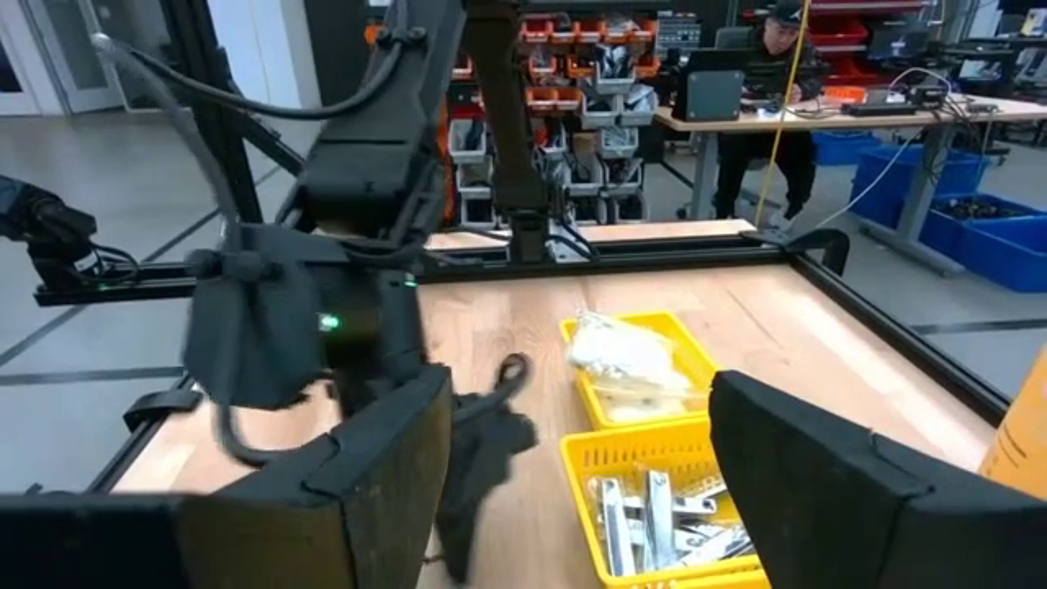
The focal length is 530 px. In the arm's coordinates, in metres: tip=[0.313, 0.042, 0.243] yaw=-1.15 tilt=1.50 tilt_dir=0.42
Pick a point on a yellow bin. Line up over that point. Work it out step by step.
Yellow bin: pixel (692, 362)
Going straight down, the gripper lands: below the picture
Error right in the picture ≈ 0.127 m
Error up in the picture ≈ 0.307 m
Picture right, in the arm's axes = (cos(yaw), sin(yaw)) = (cos(-1.15), sin(-1.15)) = (0.408, -0.913)
Picture up, in the arm's axes = (-sin(yaw), cos(yaw)) = (0.913, 0.408)
Move = error right × picture right + error up × picture up = 0.127 × (0.408, -0.913) + 0.307 × (0.913, 0.408) = (0.332, 0.009) m
Goal = tip + move = (0.313, 0.042) + (0.332, 0.009) = (0.645, 0.051) m
Distance to move = √(0.332² + 0.009²) = 0.332 m
Already lined up (within 0.02 m)? 0.332 ≥ 0.02, so no
